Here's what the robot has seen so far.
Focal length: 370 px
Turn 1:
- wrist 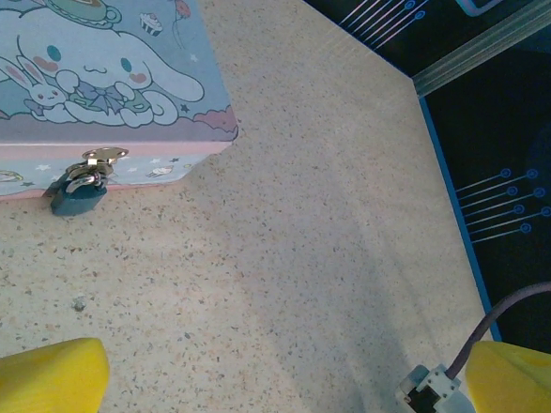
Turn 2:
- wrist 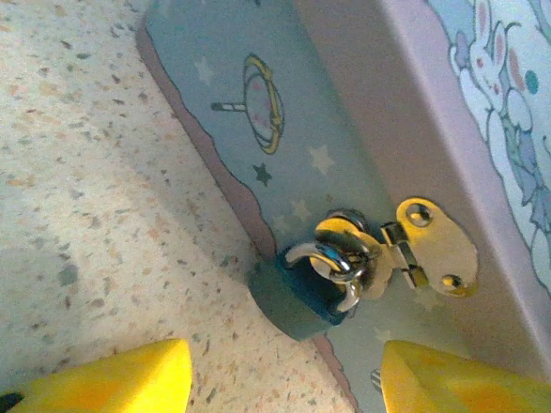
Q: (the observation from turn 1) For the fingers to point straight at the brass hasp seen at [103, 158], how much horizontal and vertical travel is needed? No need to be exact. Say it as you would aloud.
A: nine centimetres left, two centimetres up
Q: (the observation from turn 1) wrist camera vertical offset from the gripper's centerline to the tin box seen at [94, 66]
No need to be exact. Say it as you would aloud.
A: six centimetres up
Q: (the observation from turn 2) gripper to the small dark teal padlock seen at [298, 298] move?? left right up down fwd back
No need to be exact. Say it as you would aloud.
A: zero centimetres right, one centimetre up, one centimetre forward
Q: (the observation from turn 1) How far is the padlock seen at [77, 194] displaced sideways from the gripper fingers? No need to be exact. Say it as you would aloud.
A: twelve centimetres left
